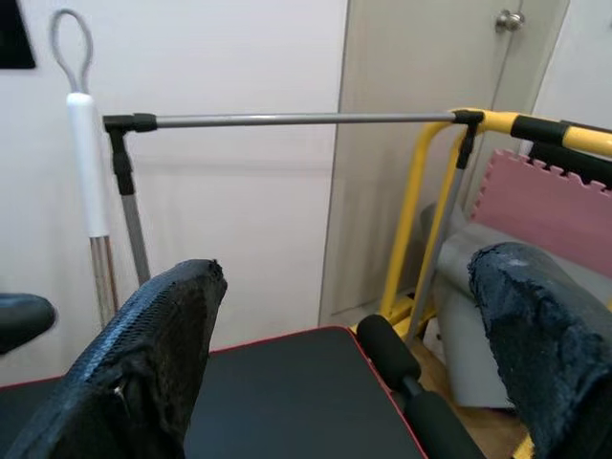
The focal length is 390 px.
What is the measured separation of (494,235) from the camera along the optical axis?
3.307ft

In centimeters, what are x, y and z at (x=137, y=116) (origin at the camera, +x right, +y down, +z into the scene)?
(-23.7, -15.5, 54.7)

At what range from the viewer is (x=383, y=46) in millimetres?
827

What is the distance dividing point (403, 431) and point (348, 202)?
0.655m

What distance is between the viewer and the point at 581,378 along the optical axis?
0.062m

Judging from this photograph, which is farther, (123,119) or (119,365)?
(123,119)

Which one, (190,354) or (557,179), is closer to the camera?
(190,354)

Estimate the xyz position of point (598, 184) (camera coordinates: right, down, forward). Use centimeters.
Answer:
(70.0, -9.9, 92.3)

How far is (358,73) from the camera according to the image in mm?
824

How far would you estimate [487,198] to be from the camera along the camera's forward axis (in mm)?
1194

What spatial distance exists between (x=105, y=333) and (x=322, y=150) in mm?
818

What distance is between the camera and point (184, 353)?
76 millimetres

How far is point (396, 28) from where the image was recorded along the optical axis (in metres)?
0.822

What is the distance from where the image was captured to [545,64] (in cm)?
108.1

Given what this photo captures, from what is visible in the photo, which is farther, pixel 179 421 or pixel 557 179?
pixel 557 179

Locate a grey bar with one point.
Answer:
(288, 119)

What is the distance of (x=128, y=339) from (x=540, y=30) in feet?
4.227

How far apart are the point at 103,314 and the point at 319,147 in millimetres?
559
